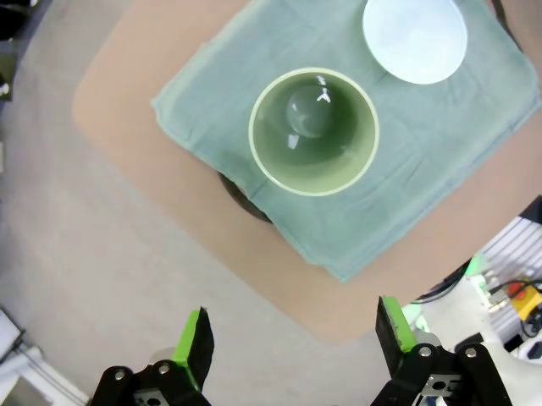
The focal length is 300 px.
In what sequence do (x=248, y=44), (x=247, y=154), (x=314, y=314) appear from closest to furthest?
(x=248, y=44), (x=247, y=154), (x=314, y=314)

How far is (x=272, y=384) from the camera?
1622 mm

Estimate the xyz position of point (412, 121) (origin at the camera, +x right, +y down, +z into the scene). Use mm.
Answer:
(161, -117, 326)

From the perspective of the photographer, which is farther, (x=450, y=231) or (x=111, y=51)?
(x=450, y=231)

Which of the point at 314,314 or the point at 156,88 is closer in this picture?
the point at 156,88

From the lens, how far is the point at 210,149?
360 mm

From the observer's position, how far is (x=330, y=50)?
301mm

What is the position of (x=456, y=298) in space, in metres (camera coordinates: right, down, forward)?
(0.367, 0.161, 0.542)

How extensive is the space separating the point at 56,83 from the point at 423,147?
1.52 metres

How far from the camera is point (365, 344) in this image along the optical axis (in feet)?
4.54

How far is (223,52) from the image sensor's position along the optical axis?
12.06 inches

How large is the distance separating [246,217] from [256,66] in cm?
19.3

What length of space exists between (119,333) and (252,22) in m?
1.84

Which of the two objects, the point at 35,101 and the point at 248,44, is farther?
the point at 35,101

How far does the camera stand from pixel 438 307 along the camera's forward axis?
0.56m

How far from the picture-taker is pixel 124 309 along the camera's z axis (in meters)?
1.49

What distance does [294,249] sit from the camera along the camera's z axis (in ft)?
1.31

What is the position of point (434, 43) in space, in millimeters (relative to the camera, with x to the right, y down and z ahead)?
(169, -190, 261)

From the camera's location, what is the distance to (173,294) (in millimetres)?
1383

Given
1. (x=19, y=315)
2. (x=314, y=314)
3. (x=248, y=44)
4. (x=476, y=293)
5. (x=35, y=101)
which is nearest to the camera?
(x=248, y=44)

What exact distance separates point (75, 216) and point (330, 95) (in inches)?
56.57

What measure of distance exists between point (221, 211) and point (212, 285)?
0.99m

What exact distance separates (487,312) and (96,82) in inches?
31.24
